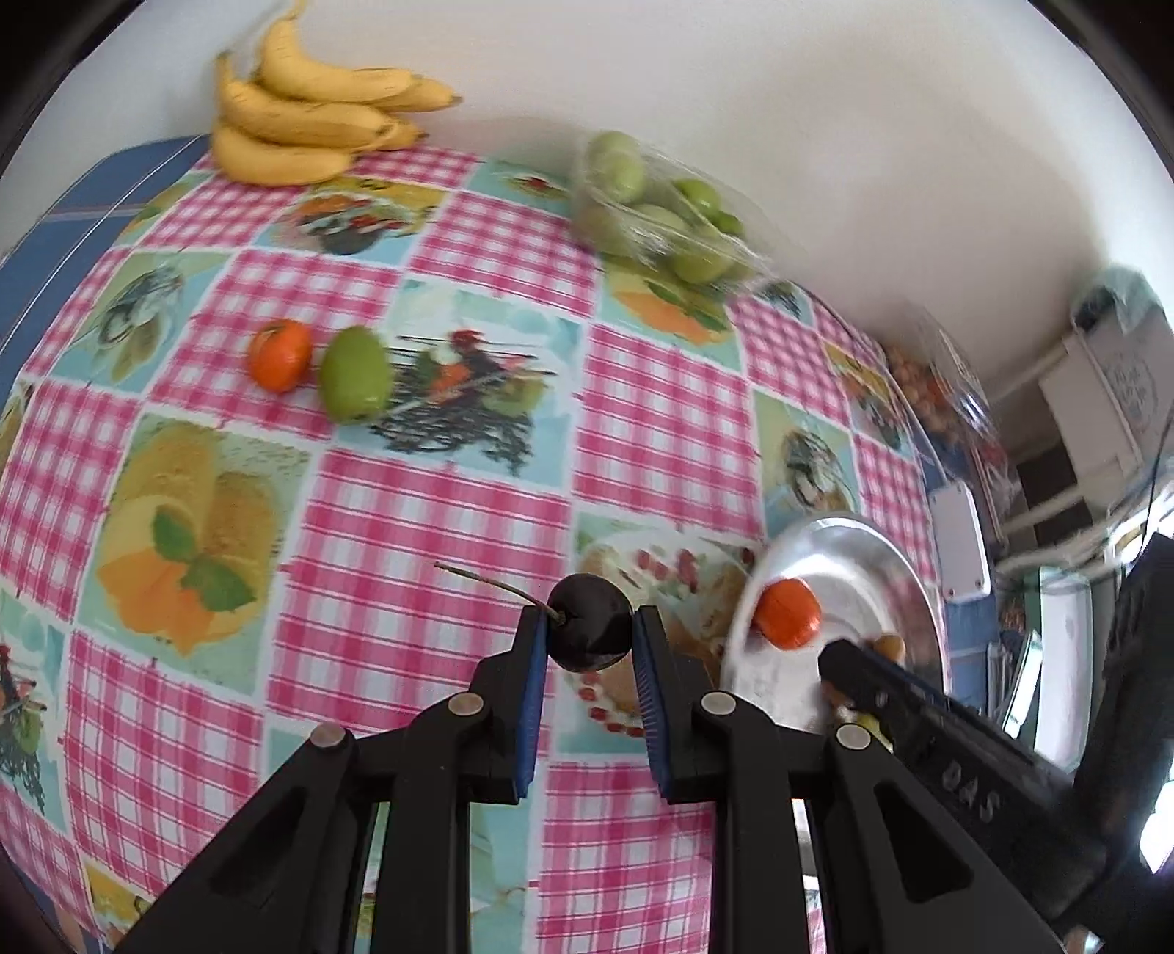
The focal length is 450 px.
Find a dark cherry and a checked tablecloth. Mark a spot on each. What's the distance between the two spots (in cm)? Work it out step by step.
Dark cherry: at (592, 623), depth ≈ 11.5 cm
Checked tablecloth: at (410, 514), depth ≈ 19.3 cm
Gap across the image ≈ 8.5 cm
Depth gap = 19.3 - 11.5 = 7.8 cm
Distance = √(gap across the image² + depth gap²) = √(8.5² + 7.8²) = 11.5 cm
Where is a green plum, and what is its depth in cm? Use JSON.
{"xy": [356, 373], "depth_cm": 17.9}
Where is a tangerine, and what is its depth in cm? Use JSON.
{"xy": [279, 354], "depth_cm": 16.5}
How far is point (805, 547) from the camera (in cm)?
24.9
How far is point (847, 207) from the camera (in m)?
0.336
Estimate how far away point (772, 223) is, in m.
0.371
